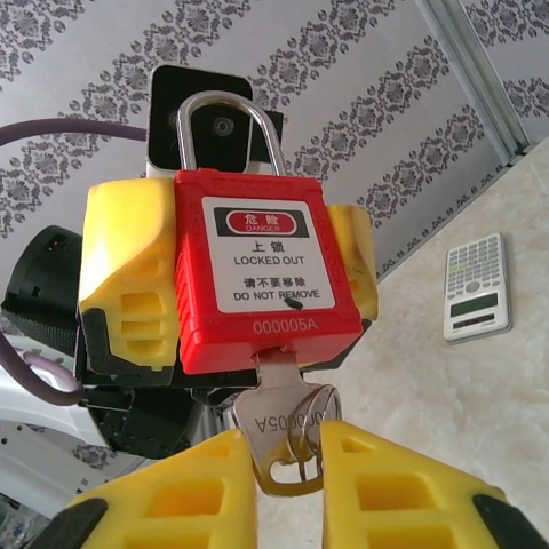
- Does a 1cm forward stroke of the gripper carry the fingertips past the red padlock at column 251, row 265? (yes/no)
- no
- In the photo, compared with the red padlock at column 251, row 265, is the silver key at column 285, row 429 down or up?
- down
